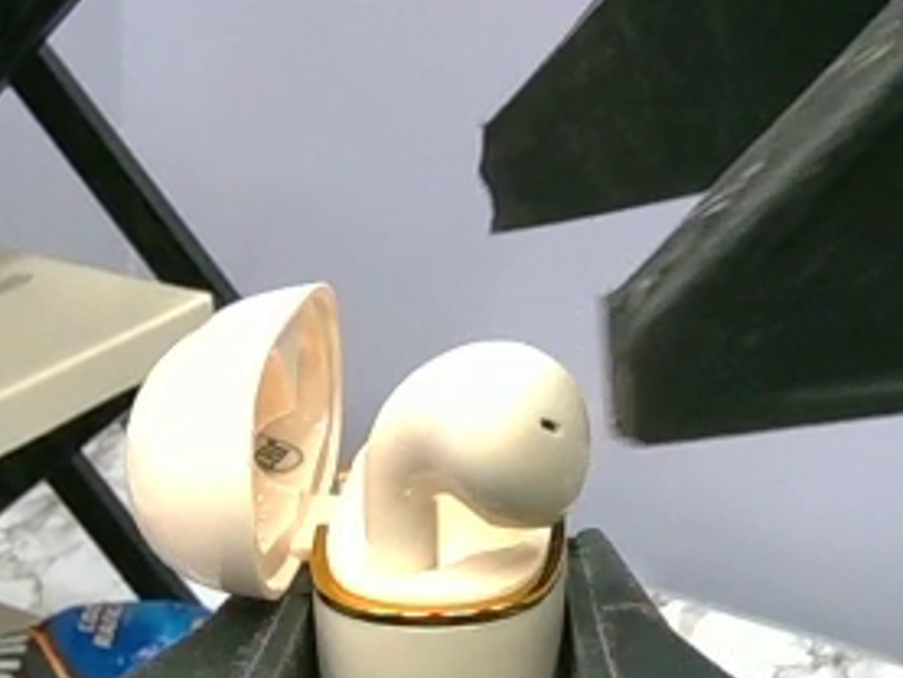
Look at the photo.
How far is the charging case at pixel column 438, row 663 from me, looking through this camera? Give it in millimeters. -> about 104 millimeters
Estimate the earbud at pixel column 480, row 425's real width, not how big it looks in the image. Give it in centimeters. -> about 2.0 centimeters
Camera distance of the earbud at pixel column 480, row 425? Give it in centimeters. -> about 10.1 centimeters
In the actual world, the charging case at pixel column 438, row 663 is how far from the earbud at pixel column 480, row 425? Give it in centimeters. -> about 2.0 centimeters
